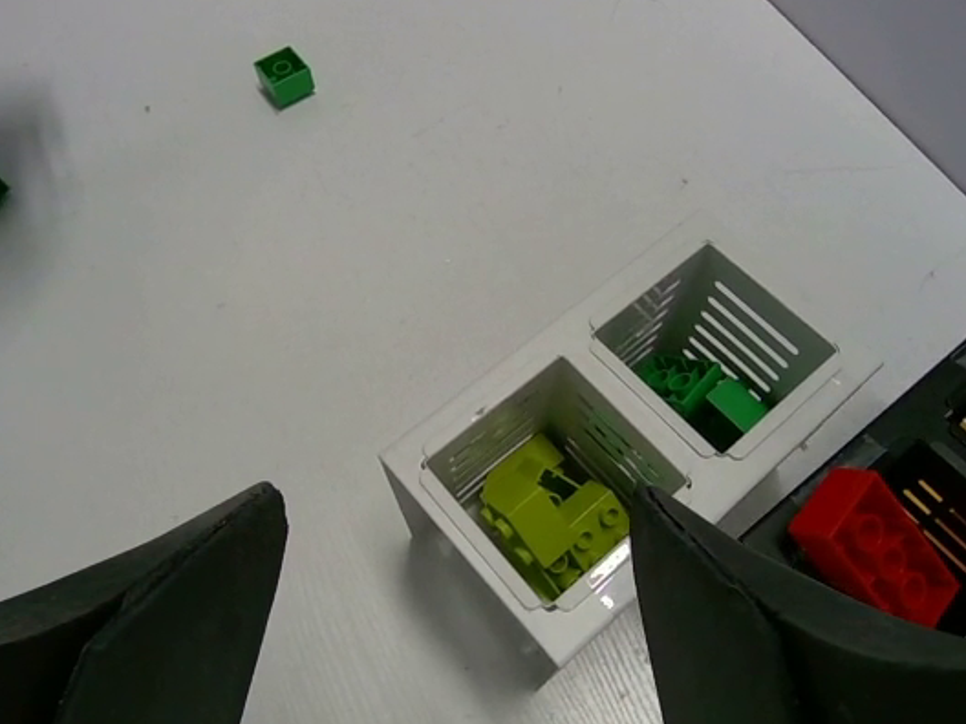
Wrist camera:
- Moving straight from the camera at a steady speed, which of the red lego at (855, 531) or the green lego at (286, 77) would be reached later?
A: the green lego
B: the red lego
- A
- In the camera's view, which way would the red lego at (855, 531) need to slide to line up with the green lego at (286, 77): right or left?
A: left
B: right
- A
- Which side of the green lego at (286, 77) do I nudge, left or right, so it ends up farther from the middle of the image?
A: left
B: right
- B
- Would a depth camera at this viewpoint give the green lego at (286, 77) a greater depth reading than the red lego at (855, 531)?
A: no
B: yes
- B
